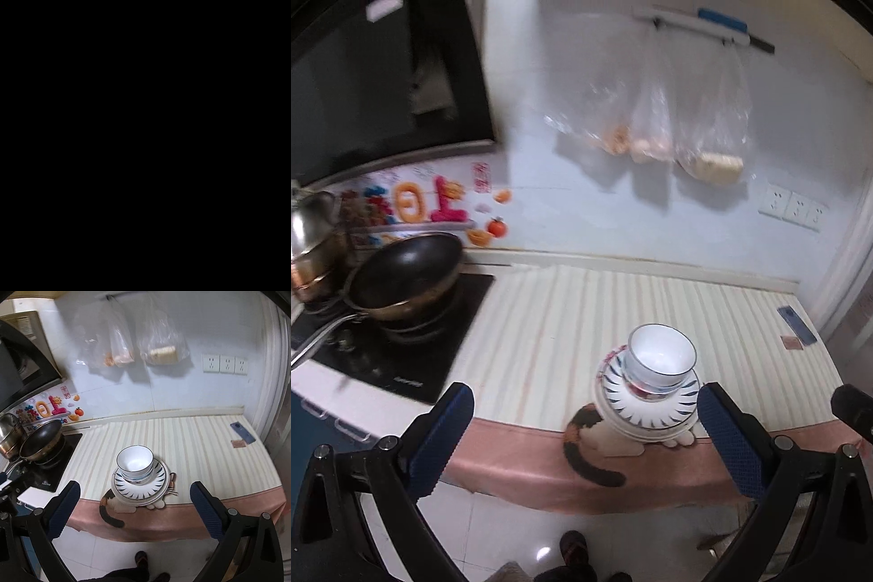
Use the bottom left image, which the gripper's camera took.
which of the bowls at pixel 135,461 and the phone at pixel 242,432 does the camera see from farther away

The phone.

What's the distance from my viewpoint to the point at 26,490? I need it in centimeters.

50.0 cm.

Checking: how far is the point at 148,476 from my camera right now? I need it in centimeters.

41.4 cm.

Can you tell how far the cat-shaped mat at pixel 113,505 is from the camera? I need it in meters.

0.432 m.

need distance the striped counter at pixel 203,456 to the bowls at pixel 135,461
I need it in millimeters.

282 mm.

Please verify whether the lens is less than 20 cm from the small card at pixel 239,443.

No.

